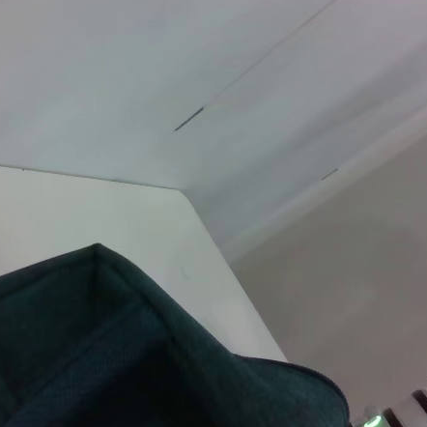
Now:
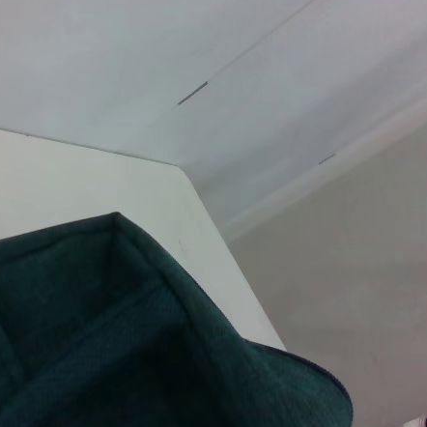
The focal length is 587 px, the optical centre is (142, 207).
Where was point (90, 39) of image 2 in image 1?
[81, 74]
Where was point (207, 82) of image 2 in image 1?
[202, 108]
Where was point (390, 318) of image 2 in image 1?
[401, 332]
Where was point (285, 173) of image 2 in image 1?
[288, 190]
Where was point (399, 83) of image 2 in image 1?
[398, 98]
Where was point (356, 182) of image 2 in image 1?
[361, 195]
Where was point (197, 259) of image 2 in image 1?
[200, 284]
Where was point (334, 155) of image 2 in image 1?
[337, 170]
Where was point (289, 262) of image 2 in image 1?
[296, 278]
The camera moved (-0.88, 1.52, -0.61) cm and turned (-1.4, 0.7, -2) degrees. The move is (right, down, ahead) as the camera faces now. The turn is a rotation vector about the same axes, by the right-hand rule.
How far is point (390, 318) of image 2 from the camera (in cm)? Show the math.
Same point in image 1: (401, 332)
Lens distortion: small
With the camera's turn undone = (401, 332) rotated by (1.4, -0.7, 2) degrees = (387, 325)
Parallax in y = 325 − 318 = 7 px, too small to triangulate
Depth by eye ≈ 142.0 cm
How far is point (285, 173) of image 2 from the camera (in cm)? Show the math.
Same point in image 1: (288, 190)
Lens distortion: small
With the camera's turn undone = (288, 190) rotated by (1.4, -0.7, 2) degrees = (281, 181)
Parallax in y = 181 − 173 = 8 px, too small to triangulate
Depth by eye ≈ 120.4 cm
